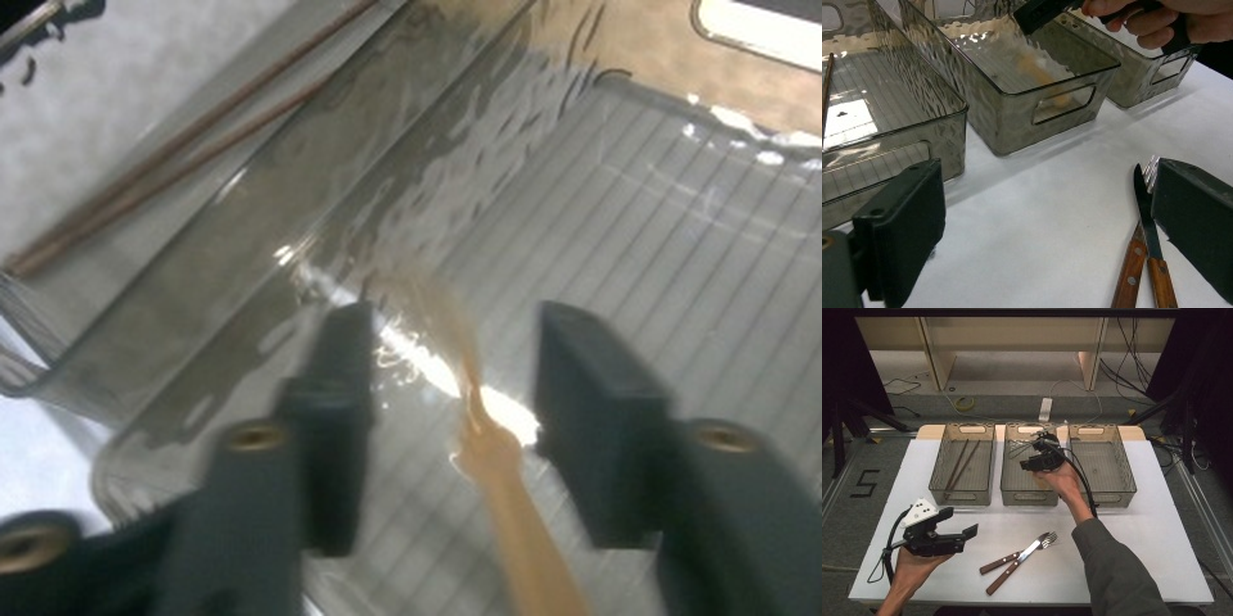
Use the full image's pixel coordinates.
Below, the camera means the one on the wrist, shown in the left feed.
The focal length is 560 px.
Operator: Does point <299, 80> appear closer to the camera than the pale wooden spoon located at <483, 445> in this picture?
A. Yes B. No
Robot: B. No
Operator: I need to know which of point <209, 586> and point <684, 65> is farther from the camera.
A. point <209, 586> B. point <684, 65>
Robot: B. point <684, 65>
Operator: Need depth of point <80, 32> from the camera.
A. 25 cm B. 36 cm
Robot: A. 25 cm
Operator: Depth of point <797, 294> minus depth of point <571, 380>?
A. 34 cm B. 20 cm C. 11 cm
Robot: C. 11 cm
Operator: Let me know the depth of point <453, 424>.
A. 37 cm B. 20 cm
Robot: B. 20 cm
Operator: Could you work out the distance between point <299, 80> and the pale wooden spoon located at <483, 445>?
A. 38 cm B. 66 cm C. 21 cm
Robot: C. 21 cm
